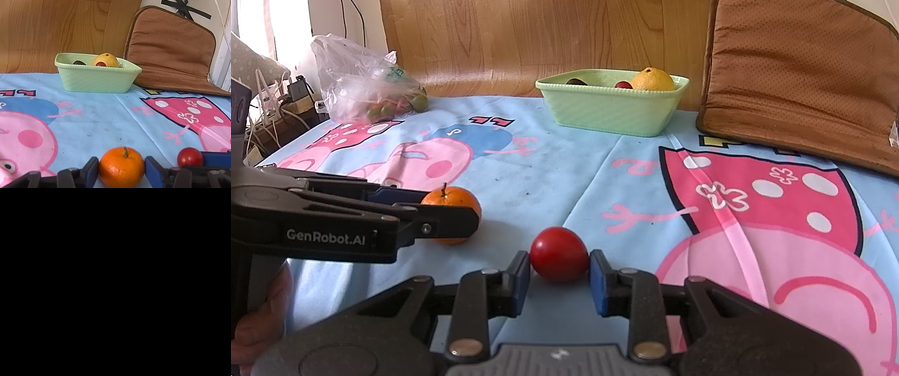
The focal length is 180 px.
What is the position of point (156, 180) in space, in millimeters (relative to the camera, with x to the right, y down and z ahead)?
(27, 57, 107)

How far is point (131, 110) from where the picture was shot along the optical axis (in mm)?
291

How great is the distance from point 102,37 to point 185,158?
16.22 inches

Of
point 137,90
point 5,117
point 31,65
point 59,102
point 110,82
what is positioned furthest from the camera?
point 31,65

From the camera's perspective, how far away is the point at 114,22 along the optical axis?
18.94 inches

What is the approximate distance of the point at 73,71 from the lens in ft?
1.00

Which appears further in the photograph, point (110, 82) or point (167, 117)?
point (110, 82)

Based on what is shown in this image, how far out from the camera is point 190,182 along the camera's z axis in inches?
3.01

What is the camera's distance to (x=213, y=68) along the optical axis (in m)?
0.67

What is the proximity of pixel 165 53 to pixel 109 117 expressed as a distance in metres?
0.38

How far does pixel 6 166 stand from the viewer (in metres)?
0.14

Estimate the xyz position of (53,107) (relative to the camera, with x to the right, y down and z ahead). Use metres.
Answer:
(-0.094, 0.019, 0.259)

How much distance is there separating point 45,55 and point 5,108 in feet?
0.85

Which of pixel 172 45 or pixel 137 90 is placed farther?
pixel 172 45

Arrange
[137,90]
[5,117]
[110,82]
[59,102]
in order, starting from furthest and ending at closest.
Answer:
[137,90] > [110,82] > [59,102] > [5,117]

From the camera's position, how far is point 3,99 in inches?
10.15

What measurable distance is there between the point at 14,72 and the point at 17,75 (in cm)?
4.9

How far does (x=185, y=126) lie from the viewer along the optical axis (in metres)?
0.26

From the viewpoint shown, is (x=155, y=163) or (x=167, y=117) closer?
(x=155, y=163)

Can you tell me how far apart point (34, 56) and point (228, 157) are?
480 mm

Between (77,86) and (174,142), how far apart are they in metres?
0.20

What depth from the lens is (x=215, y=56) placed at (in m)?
0.65

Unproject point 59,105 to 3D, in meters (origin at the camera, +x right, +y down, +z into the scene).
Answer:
(-0.086, 0.017, 0.267)
